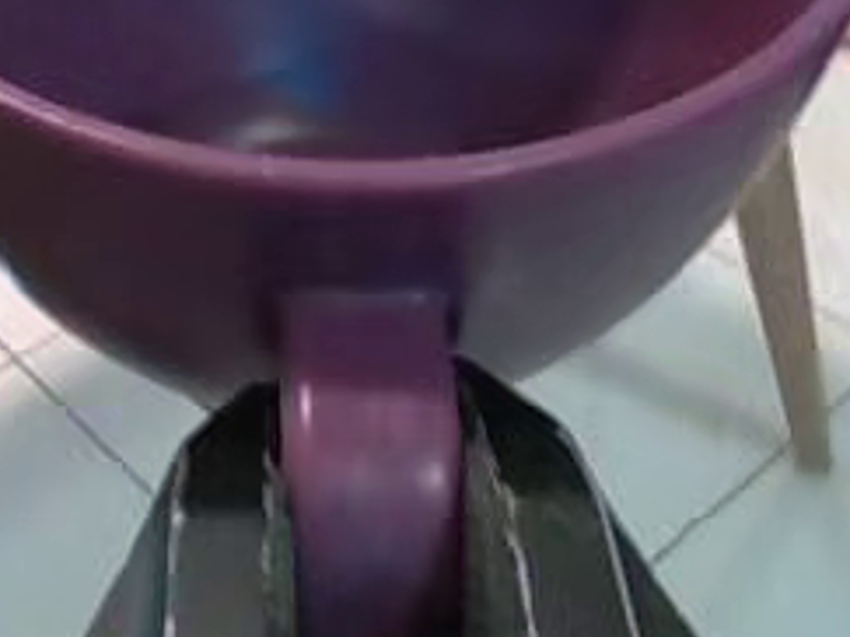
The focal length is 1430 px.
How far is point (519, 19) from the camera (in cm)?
16.6
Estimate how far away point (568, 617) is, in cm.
7.6
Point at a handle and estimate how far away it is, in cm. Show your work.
Location: (369, 404)
Opposite edges: (288, 493), (459, 493)
Span in the image = 459 - 288 = 171 px
Real span ≈ 1.1 cm
Distance = focal length * real span / span in the image = 1430 * 1.1 / 171 = 9.2 cm
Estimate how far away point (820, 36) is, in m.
0.099
